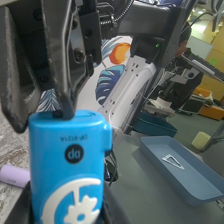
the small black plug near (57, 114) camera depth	7cm
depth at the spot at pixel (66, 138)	6cm
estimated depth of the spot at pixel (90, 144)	7cm
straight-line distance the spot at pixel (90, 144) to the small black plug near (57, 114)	2cm
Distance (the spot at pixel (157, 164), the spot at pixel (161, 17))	49cm
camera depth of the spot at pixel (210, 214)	61cm
